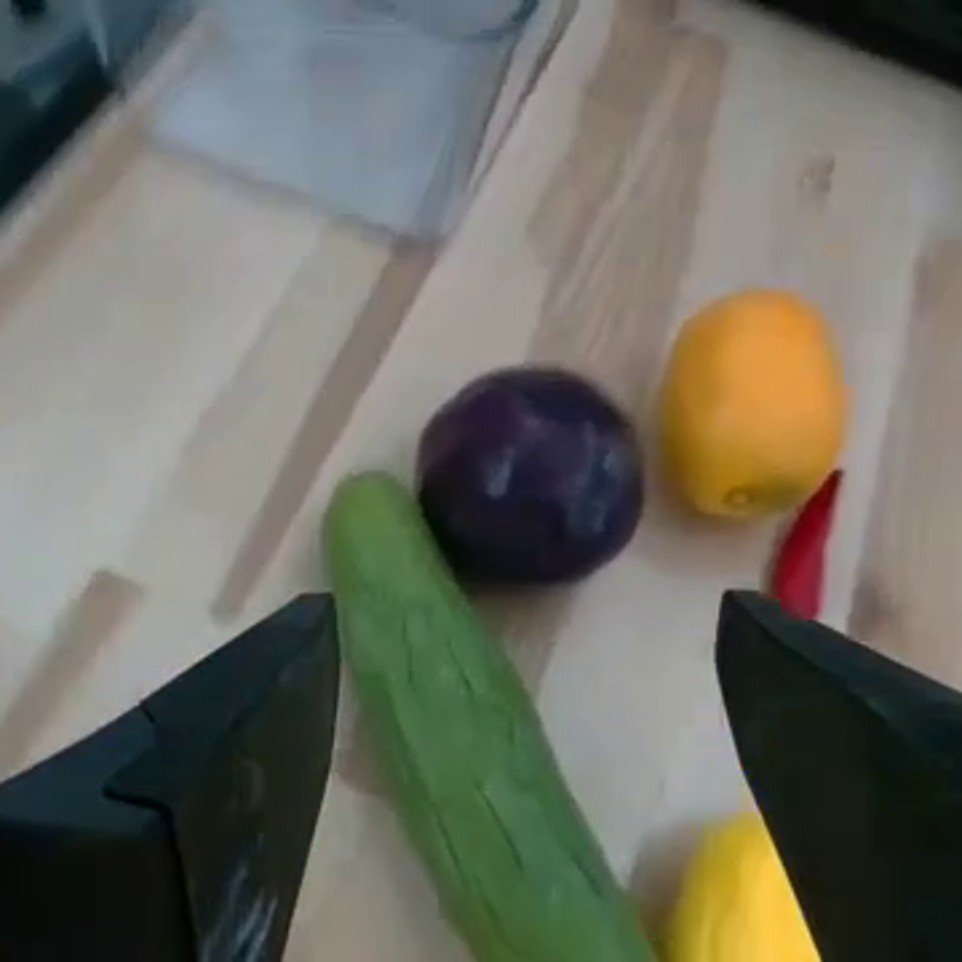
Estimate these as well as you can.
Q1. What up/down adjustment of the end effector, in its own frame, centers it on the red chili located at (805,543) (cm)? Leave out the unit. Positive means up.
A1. -6

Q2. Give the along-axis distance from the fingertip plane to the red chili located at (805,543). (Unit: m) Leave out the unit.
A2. 0.16

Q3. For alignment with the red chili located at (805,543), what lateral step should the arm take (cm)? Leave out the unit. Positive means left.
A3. -10

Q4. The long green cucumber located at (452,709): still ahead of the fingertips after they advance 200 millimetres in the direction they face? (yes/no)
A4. No.

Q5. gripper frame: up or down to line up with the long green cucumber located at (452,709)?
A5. down

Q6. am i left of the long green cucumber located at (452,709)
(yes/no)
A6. No.

